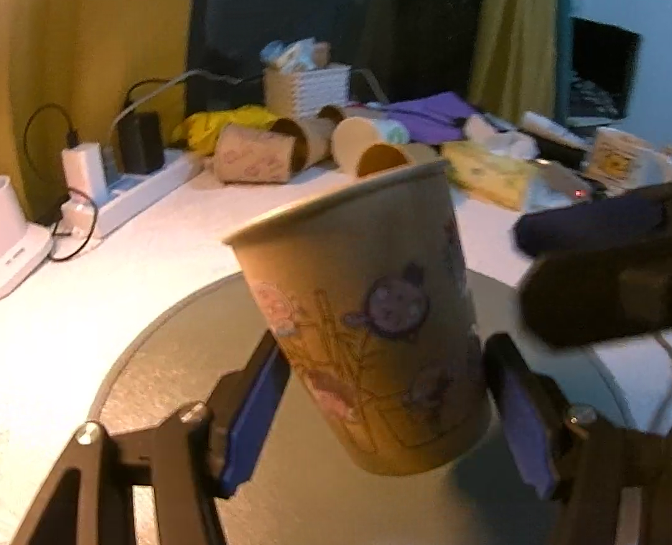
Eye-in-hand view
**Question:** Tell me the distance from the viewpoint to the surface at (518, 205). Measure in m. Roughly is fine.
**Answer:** About 0.38 m from the camera.

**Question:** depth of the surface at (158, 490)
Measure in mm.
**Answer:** Around 59 mm.

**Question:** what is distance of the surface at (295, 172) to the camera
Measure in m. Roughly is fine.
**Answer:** The depth is 0.44 m.

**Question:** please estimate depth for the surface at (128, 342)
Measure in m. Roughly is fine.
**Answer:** It's about 0.23 m away.

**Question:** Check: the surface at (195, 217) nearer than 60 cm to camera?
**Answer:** Yes.

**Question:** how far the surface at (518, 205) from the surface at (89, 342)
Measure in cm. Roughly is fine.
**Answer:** Around 42 cm.

